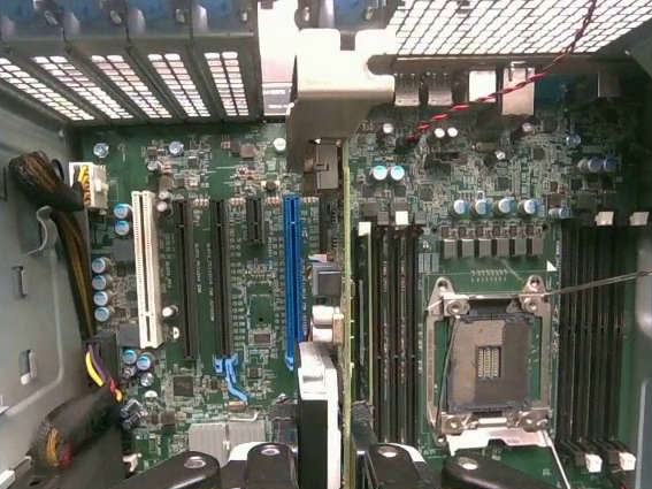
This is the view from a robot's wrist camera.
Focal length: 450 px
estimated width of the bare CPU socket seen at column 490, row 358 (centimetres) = 4.8
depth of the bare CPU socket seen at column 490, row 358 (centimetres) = 27.2
